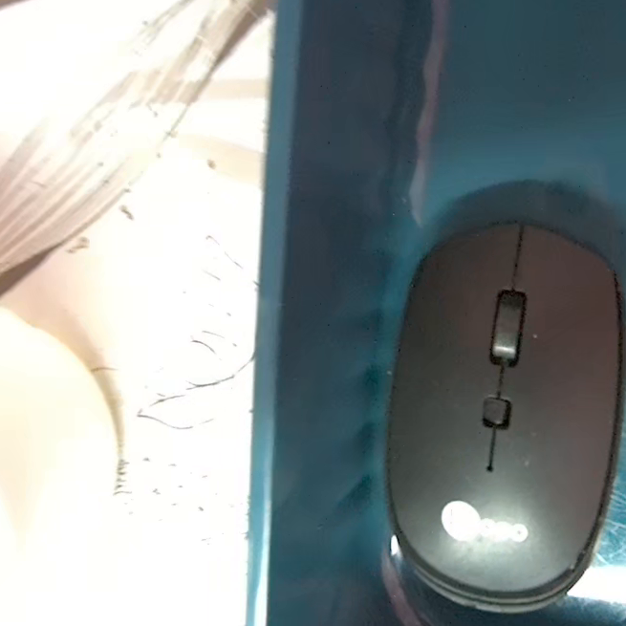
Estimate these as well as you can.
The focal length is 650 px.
the black mouse at (510, 336) width, estimated: 5.6 cm
the black mouse at (510, 336) length estimate: 9.1 cm
